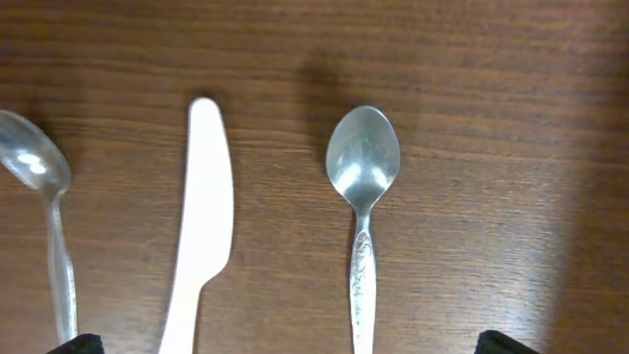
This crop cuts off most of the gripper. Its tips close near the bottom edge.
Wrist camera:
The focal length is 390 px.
1. What is the white knife's position relative to the fingertips, in the tool frame? Round it.
Left by 4 centimetres, then up by 0 centimetres, then forward by 8 centimetres
2. Looking at the gripper, is the metal spoon near (x=364, y=147) off to its left or its right?
Right
3. In the end effector frame, what up/down move lines me up with the metal spoon near (x=364, y=147)? Round it.
Up by 3 centimetres
4. how far ahead along the gripper direction is the metal spoon near (x=364, y=147)
Round it.
Approximately 7 centimetres
